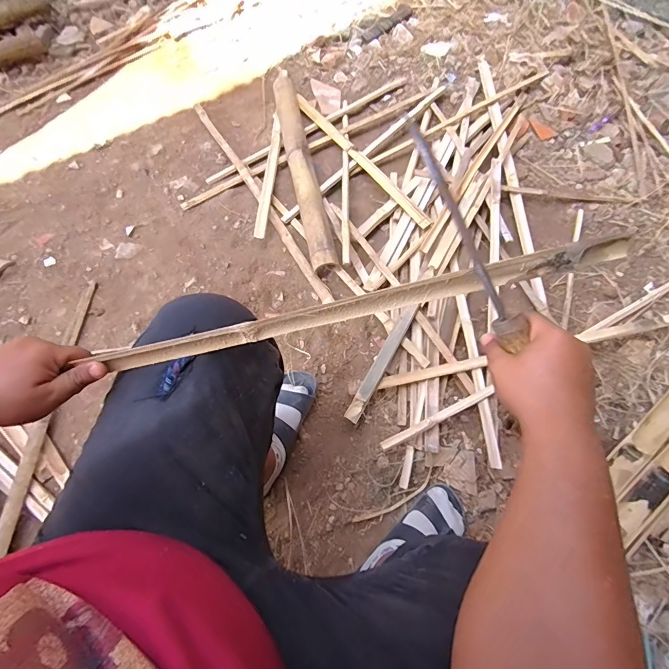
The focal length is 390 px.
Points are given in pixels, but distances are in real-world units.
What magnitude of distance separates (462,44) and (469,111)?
37.8cm

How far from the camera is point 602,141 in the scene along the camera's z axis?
1.19 metres

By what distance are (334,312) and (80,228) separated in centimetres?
101.7

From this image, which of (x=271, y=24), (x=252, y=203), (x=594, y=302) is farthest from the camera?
(x=271, y=24)

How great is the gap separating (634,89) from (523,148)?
1.418 feet

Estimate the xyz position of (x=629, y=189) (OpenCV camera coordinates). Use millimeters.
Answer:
(841, -414, 1109)

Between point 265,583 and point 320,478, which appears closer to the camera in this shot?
point 265,583

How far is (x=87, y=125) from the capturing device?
4.397 feet

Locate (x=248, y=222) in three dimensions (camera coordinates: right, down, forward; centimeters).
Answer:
(-24.1, -31.2, 108.4)

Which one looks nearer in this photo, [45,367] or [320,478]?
[45,367]

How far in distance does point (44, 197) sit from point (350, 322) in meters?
1.01

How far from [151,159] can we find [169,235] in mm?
336

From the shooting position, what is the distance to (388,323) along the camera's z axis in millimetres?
891

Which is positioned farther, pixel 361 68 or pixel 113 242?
pixel 361 68

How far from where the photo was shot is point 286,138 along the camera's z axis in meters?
1.20

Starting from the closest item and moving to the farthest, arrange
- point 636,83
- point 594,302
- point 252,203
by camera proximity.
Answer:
point 594,302, point 252,203, point 636,83

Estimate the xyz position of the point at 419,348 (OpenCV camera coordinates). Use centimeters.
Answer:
(19.1, 3.2, 87.7)

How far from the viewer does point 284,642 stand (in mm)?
338

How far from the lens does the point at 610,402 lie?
33.54 inches

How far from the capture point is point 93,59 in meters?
1.49

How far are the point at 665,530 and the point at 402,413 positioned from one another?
527 mm

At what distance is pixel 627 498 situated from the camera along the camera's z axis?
74.3 cm

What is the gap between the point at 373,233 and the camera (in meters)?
1.07
